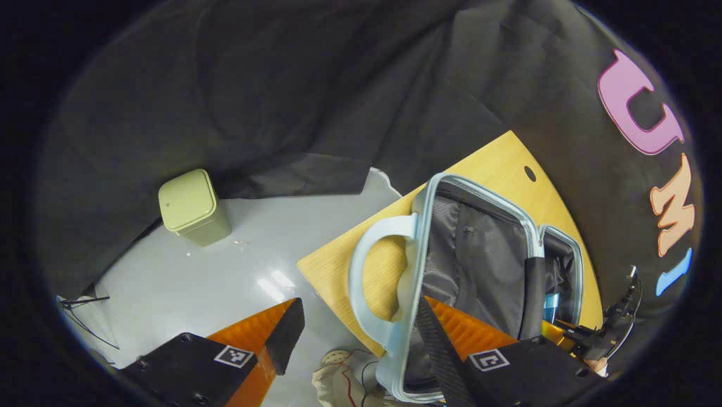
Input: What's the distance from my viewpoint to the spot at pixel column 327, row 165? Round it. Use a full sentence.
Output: Seen from the camera, the spot at pixel column 327, row 165 lies at a depth of 85 cm.
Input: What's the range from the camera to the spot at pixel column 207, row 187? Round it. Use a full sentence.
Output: The camera sees the spot at pixel column 207, row 187 at a depth of 59 cm.
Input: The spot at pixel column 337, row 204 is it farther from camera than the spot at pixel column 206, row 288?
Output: yes
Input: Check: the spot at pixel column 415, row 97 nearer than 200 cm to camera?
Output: yes
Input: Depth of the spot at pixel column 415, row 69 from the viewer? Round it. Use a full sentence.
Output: The spot at pixel column 415, row 69 lies at roughly 60 cm from the camera.
